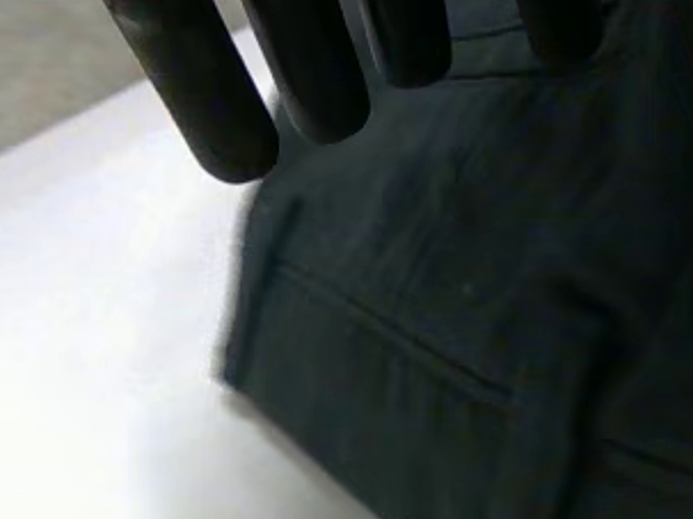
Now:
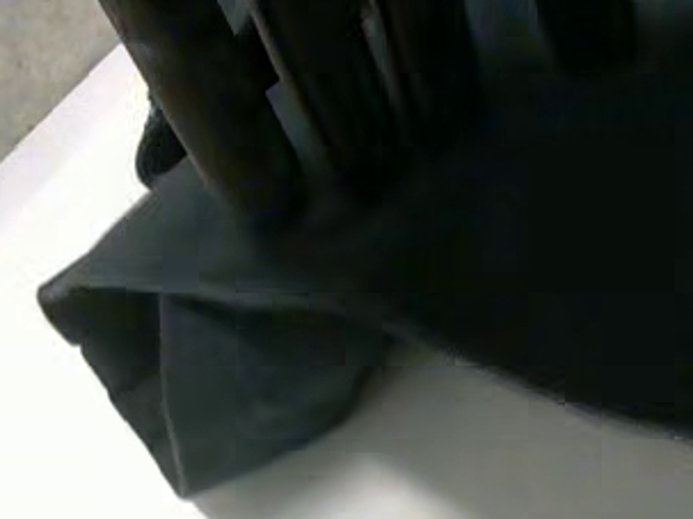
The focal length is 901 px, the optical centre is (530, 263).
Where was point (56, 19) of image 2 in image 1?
out of view
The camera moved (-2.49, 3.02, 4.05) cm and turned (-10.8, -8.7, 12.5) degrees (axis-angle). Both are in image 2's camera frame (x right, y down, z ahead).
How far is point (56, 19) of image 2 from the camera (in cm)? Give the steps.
Match in image 1: out of view, so can't triangulate
Depth by eye ≈ 58.9 cm
